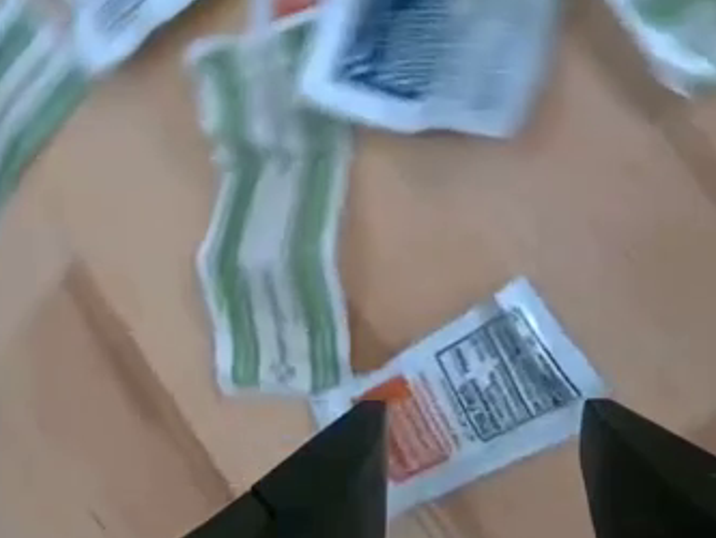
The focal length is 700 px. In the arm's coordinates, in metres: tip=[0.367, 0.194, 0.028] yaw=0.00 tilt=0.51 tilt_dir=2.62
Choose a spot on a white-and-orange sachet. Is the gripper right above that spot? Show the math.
White-and-orange sachet: at (469, 397)
Spot straight below the gripper: (549, 384)
Error right in the image ≈ -0.016 m
Error up in the image ≈ -0.004 m
Image right, in the arm's axes = (cos(yaw), sin(yaw)) = (cos(0.00), sin(0.00)) = (1.000, 0.000)
Image up, in the arm's axes = (-sin(yaw), cos(yaw)) = (0.000, 1.000)
Move = error right × image right + error up × image up = -0.016 × (1.000, 0.000) + (-0.004) × (0.000, 1.000) = (-0.016, -0.004) m
Target = tip + move = (0.367, 0.194) + (-0.016, -0.004) = (0.351, 0.190) m
Distance to move = √((-0.016)² + (-0.004)²) = 0.016 m
Lined up (within 0.02 m)? 0.016 < 0.02, so yes
